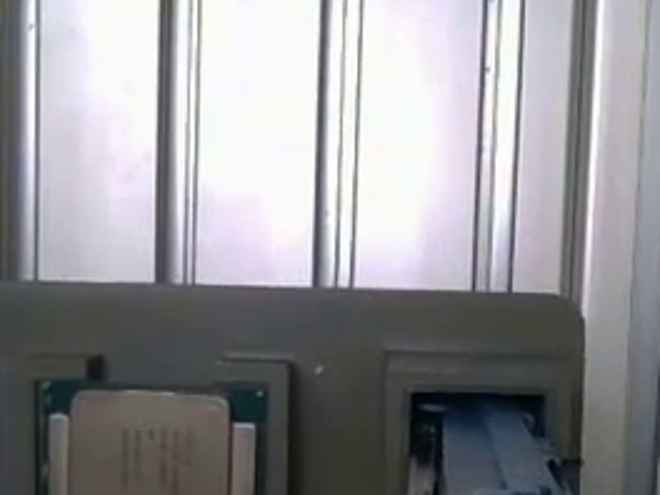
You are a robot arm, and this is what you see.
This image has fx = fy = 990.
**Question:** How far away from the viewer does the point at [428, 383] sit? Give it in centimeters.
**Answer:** It's about 22.3 cm away.

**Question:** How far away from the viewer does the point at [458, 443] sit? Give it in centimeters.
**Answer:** It's about 17.8 cm away.

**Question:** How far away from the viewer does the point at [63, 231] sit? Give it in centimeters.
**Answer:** It's about 24.7 cm away.

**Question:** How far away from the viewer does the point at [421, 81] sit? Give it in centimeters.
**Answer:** It's about 24.2 cm away.

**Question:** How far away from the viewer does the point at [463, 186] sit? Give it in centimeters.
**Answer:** It's about 24.1 cm away.

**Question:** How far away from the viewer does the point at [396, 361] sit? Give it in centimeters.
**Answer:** It's about 22.7 cm away.

